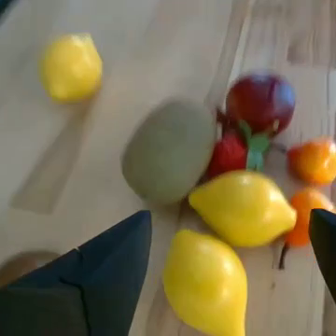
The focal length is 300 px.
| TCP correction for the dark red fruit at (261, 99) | Right 23 mm, up 29 mm. |
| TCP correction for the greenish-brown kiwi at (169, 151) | Left 33 mm, up 3 mm. |
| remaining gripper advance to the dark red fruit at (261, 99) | 97 mm. |
